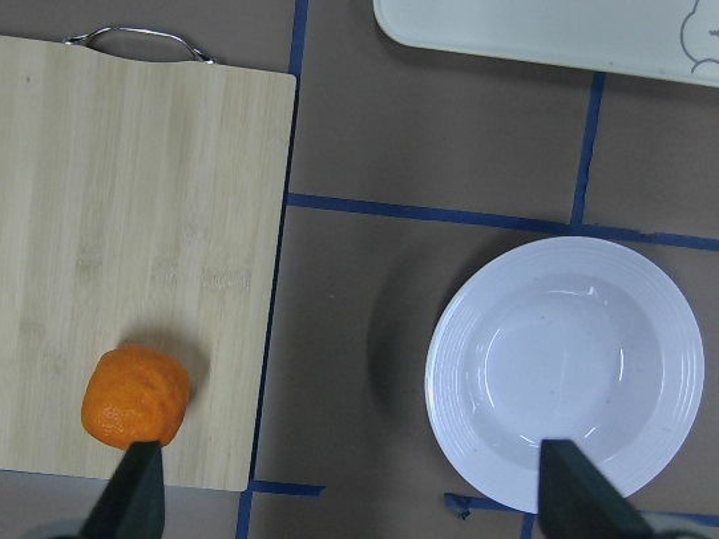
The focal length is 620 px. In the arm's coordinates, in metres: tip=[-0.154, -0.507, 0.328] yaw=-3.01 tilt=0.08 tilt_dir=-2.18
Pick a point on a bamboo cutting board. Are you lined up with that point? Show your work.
Bamboo cutting board: at (124, 183)
Where the gripper would land: (293, 285)
Gap right in the picture ≈ -0.127 m
Gap up in the picture ≈ 0.084 m
Picture right, in the arm's axes = (cos(yaw), sin(yaw)) = (cos(-3.01), sin(-3.01)) = (-0.991, -0.131)
Picture up, in the arm's axes = (-sin(yaw), cos(yaw)) = (0.131, -0.991)
Move = gap right × picture right + gap up × picture up = -0.127 × (-0.991, -0.131) + 0.084 × (0.131, -0.991) = (0.137, -0.067) m
New position = tip + move = (-0.154, -0.507) + (0.137, -0.067) = (-0.017, -0.574) m
Length of the move = √(0.137² + (-0.067)²) = 0.153 m
Lined up (within 0.02 m)? 0.153 ≥ 0.02, so no
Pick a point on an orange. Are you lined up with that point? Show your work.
Orange: at (138, 386)
Where the gripper would land: (293, 285)
Gap right in the picture ≈ -0.111 m
Gap up in the picture ≈ -0.058 m
Picture right, in the arm's axes = (cos(yaw), sin(yaw)) = (cos(-3.01), sin(-3.01)) = (-0.991, -0.131)
Picture up, in the arm's axes = (-sin(yaw), cos(yaw)) = (0.131, -0.991)
Move = gap right × picture right + gap up × picture up = -0.111 × (-0.991, -0.131) + (-0.058) × (0.131, -0.991) = (0.102, 0.072) m
New position = tip + move = (-0.154, -0.507) + (0.102, 0.072) = (-0.052, -0.435) m
Length of the move = √(0.102² + 0.072²) = 0.125 m
Lined up (within 0.02 m)? 0.125 ≥ 0.02, so no
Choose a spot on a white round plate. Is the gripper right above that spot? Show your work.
White round plate: at (569, 339)
Where the gripper would land: (293, 285)
Gap right in the picture ≈ 0.227 m
Gap up in the picture ≈ -0.051 m
Picture right, in the arm's axes = (cos(yaw), sin(yaw)) = (cos(-3.01), sin(-3.01)) = (-0.991, -0.131)
Picture up, in the arm's axes = (-sin(yaw), cos(yaw)) = (0.131, -0.991)
Move = gap right × picture right + gap up × picture up = 0.227 × (-0.991, -0.131) + (-0.051) × (0.131, -0.991) = (-0.232, 0.021) m
New position = tip + move = (-0.154, -0.507) + (-0.232, 0.021) = (-0.386, -0.486) m
Length of the move = √((-0.232)² + 0.021²) = 0.233 m
Lined up (within 0.02 m)? 0.233 ≥ 0.02, so no
